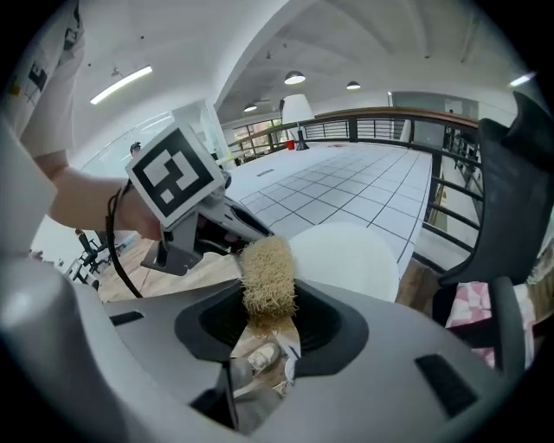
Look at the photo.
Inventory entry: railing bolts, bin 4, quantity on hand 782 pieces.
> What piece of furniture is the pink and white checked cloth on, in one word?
Chair
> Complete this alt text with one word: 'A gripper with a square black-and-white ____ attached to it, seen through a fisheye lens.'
Marker
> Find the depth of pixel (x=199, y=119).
3.15 m
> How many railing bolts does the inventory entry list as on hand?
782 pieces
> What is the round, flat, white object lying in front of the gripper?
It is a white plate.
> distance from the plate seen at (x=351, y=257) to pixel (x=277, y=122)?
7.74 m
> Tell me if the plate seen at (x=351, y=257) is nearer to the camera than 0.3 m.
yes
